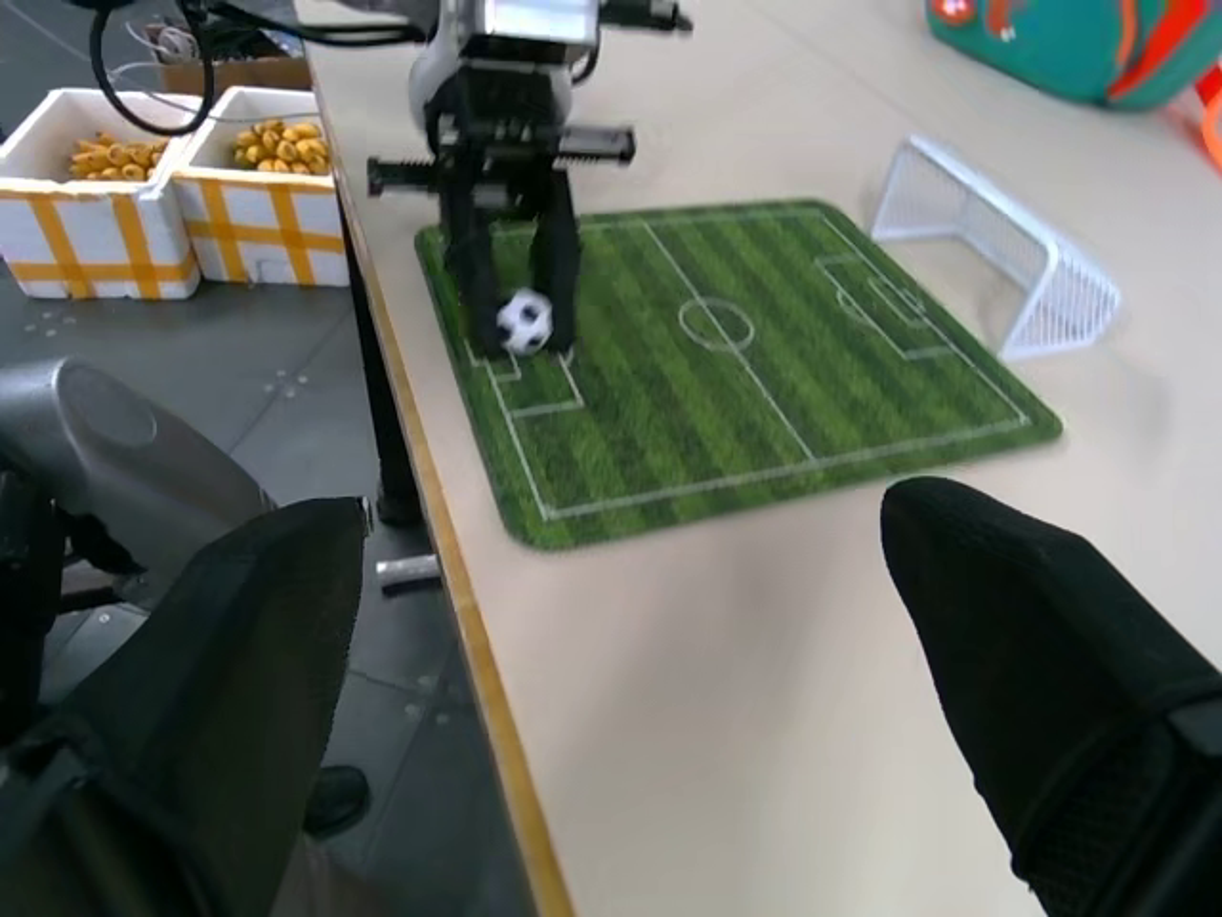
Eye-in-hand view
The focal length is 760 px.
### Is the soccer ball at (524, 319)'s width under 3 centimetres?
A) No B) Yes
B)

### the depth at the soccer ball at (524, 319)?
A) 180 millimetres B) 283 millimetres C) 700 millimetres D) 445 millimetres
B)

